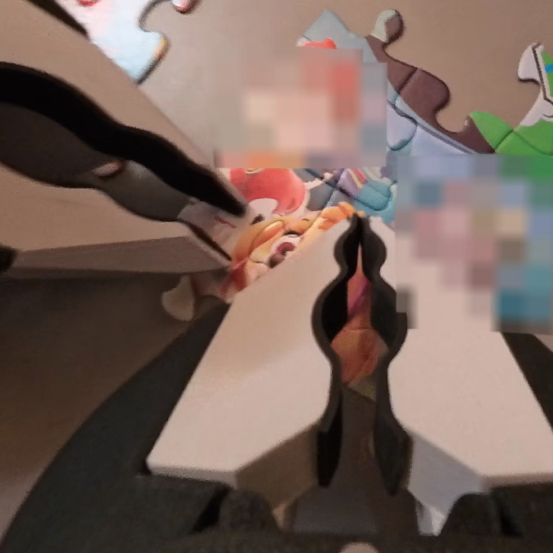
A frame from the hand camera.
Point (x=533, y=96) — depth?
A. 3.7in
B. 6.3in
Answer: B
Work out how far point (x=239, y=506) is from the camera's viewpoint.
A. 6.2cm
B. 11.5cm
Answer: A
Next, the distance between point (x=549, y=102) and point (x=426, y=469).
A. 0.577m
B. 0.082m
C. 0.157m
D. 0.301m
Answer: C
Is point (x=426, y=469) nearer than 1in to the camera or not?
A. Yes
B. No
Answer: B
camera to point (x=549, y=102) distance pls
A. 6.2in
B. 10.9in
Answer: A
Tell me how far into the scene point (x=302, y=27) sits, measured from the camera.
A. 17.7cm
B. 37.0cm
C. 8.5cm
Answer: A
